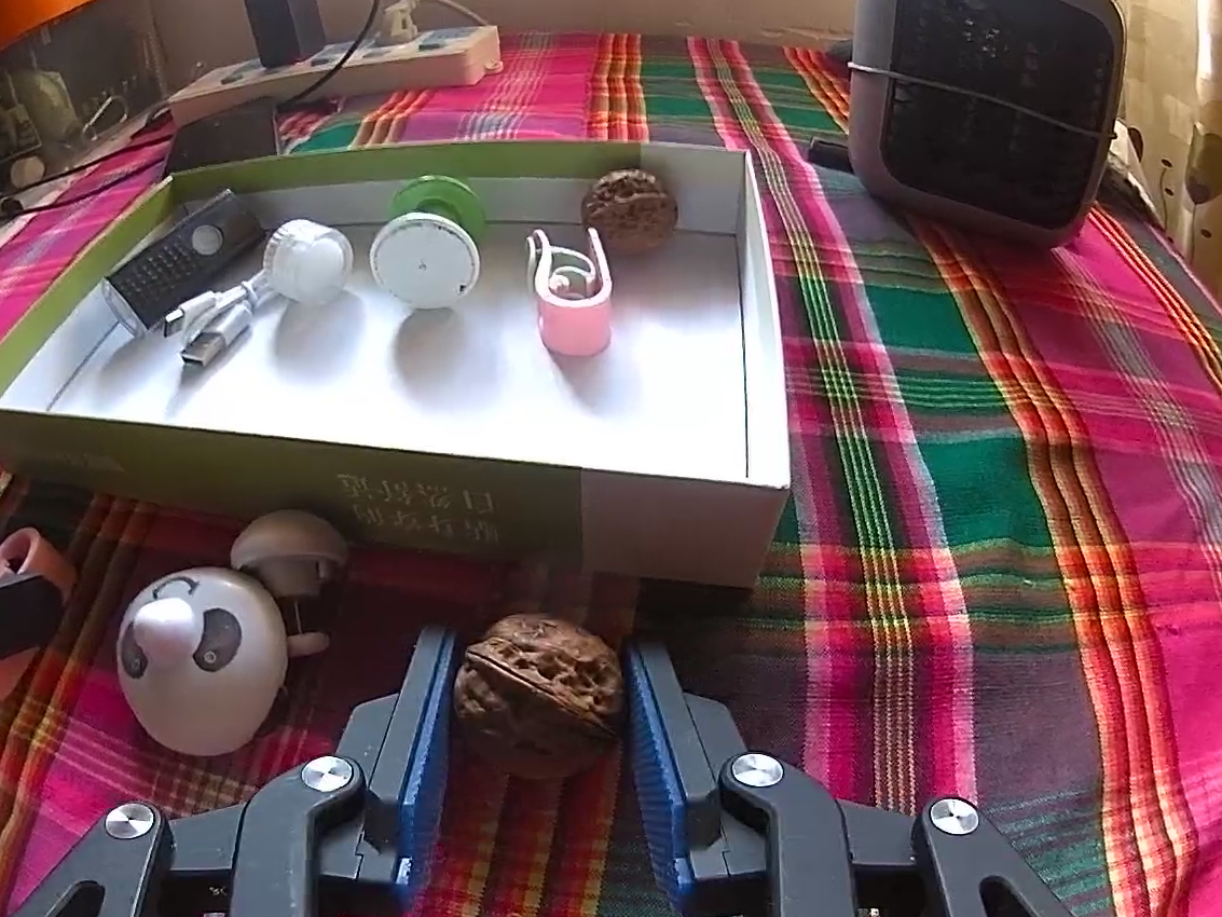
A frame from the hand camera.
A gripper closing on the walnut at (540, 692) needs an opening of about 2.8 cm.
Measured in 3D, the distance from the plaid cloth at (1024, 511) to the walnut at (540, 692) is 13.7 cm.
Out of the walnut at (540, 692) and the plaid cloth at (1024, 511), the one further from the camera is the plaid cloth.
